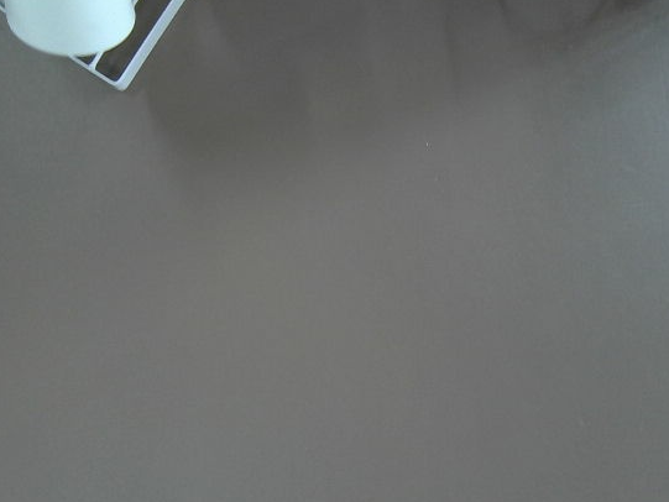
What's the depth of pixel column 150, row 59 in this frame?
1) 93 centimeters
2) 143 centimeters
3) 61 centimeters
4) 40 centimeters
4)
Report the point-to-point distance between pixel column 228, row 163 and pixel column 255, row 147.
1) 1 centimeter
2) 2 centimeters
2)
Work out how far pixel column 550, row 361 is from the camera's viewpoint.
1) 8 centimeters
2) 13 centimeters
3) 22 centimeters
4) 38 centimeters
4)
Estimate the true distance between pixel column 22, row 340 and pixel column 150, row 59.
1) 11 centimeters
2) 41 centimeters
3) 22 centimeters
3)
